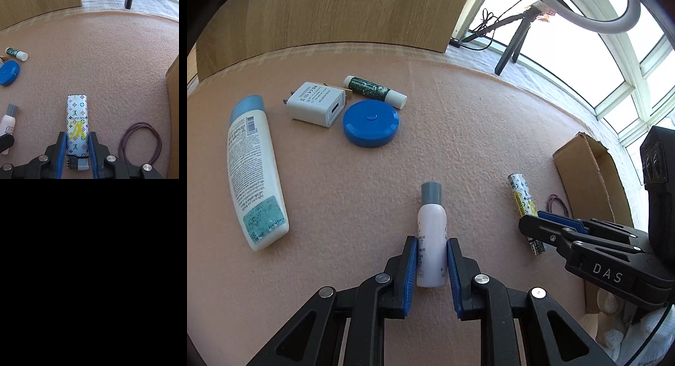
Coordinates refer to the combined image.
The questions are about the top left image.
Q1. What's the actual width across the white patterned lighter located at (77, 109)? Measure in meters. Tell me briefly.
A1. The white patterned lighter located at (77, 109) measures 0.022 m across.

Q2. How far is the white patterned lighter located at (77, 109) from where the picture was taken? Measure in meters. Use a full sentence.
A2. The estimated depth of the white patterned lighter located at (77, 109) from the camera is 0.128 m.

